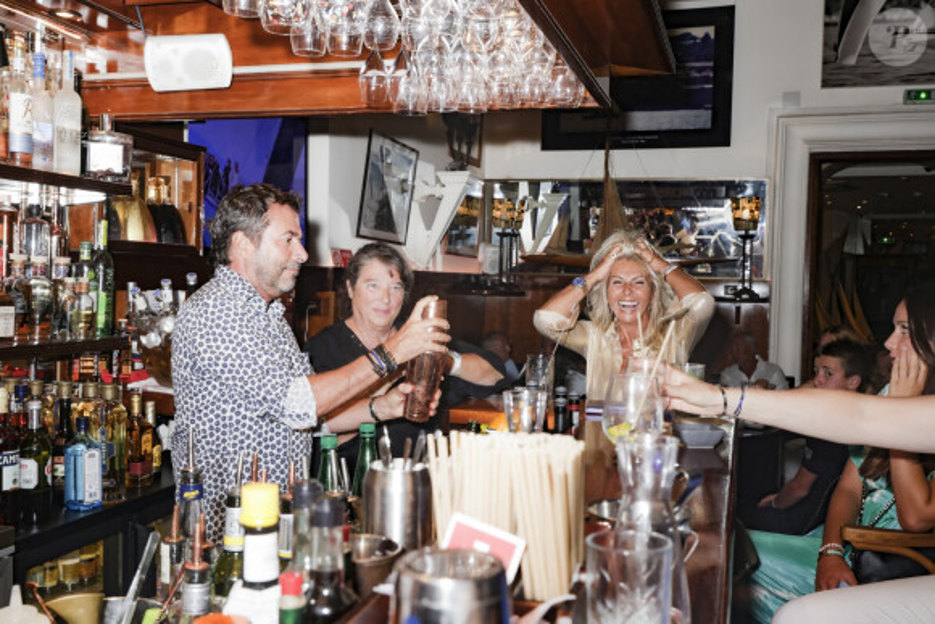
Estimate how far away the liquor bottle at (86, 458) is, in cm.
242.6
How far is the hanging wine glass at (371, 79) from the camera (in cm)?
240.8
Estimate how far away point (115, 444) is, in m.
2.74
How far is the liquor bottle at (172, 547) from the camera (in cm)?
128.9
